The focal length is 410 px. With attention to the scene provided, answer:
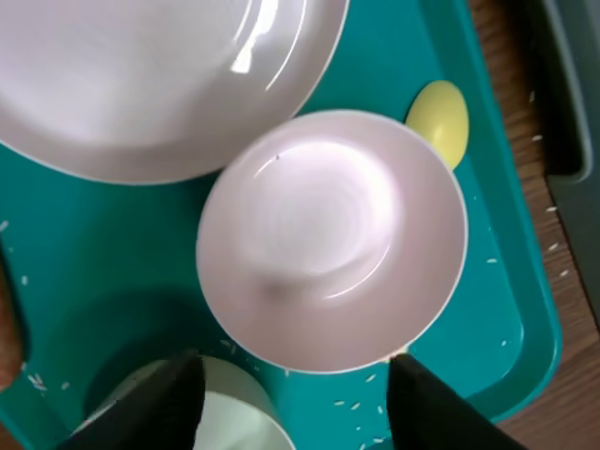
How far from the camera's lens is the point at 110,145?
186mm

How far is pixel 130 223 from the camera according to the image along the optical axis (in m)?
0.204

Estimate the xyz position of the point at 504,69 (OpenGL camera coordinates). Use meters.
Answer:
(0.107, 0.081, -0.212)

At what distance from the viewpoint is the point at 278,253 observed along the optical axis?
0.215 meters

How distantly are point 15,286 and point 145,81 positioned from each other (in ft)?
0.409

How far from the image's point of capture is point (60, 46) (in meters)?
0.174

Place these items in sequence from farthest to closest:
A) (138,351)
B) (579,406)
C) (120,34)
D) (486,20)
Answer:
(579,406) > (138,351) > (486,20) > (120,34)

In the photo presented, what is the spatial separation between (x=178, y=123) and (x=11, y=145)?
2.73 inches

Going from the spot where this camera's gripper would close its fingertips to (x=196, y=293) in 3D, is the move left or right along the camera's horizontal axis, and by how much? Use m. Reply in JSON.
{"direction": "left", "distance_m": 0.055}

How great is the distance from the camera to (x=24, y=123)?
6.91 inches

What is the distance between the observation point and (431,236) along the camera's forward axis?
0.645 ft

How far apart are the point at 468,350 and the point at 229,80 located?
0.708 ft

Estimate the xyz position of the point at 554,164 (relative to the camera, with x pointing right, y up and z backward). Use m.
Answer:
(0.146, 0.035, -0.231)

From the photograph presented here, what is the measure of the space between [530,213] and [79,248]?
0.251 metres

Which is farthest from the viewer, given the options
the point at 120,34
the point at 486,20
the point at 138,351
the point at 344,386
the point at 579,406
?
the point at 579,406

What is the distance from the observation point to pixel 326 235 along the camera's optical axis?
0.218m

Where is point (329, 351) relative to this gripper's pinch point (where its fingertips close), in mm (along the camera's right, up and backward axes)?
(16, -29, -106)

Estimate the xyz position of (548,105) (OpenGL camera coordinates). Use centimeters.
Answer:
(13.5, 6.5, -22.0)

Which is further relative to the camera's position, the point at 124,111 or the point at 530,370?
the point at 530,370

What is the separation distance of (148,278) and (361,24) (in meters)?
0.167

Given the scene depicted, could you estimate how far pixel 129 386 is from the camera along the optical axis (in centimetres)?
21.5

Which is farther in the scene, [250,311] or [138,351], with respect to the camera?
[138,351]

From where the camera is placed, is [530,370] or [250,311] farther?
[530,370]

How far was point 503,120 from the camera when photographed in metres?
0.220

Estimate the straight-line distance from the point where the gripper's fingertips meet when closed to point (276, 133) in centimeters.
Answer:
9.6

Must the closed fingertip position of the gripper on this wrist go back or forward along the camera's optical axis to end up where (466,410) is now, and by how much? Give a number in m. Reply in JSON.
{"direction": "back", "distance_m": 0.029}

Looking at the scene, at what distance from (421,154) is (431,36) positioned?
7.0 centimetres
